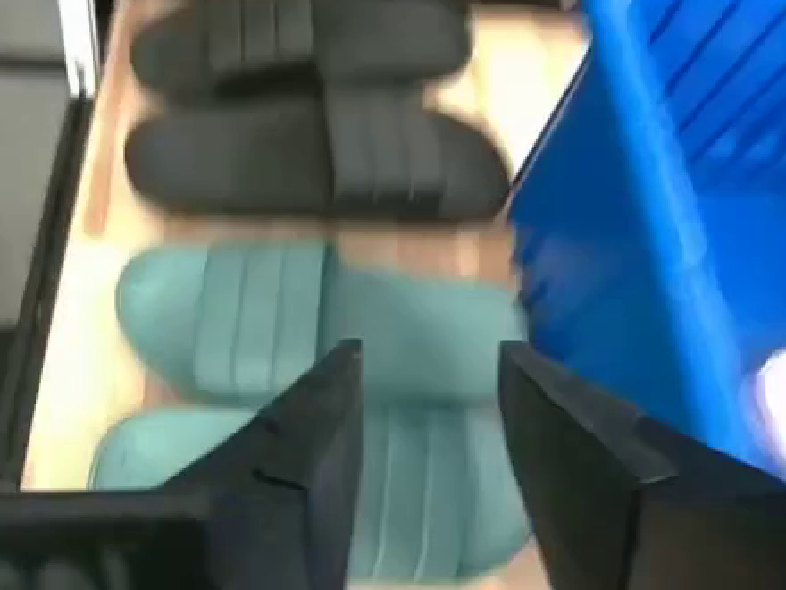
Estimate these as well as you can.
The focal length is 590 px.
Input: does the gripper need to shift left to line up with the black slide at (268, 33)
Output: yep
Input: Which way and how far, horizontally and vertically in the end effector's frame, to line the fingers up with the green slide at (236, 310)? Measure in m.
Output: left: 0.103m, then down: 0.091m
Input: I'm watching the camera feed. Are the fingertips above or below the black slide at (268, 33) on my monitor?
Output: below
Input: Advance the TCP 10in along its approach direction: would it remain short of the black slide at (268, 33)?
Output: yep
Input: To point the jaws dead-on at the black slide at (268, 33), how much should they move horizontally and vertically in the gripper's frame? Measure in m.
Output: left: 0.102m, then up: 0.065m
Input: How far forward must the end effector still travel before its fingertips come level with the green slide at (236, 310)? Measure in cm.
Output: around 21.8cm
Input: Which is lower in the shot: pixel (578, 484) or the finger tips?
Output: pixel (578, 484)
